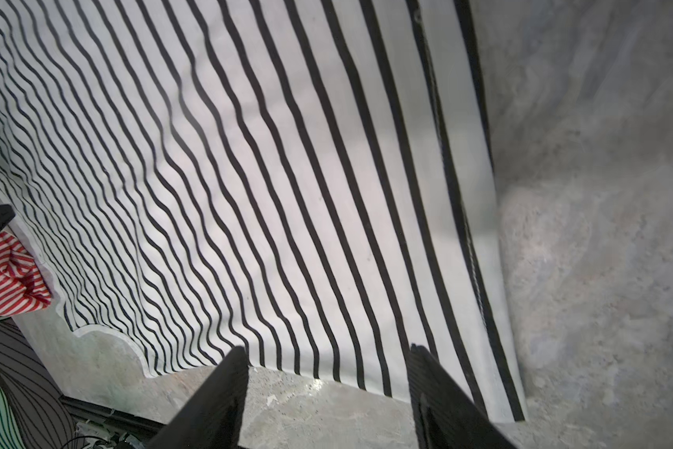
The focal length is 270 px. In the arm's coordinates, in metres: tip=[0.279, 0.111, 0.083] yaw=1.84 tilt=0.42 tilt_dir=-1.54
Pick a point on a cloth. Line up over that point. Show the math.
Cloth: at (228, 139)
Spot straight below the gripper: (374, 252)
Error right in the picture ≈ -0.101 m
Error up in the picture ≈ 0.057 m
Picture right, in the arm's axes = (cos(yaw), sin(yaw)) = (cos(1.84), sin(1.84)) = (-0.266, 0.964)
Picture up, in the arm's axes = (-sin(yaw), cos(yaw)) = (-0.964, -0.266)
Move = error right × picture right + error up × picture up = -0.101 × (-0.266, 0.964) + 0.057 × (-0.964, -0.266) = (-0.028, -0.113) m
Target = tip + move = (0.279, 0.111) + (-0.028, -0.113) = (0.251, -0.002) m
Distance to move = √((-0.028)² + (-0.113)²) = 0.116 m
Lined up to begin with (within 0.02 m)? 0.116 ≥ 0.02, so no
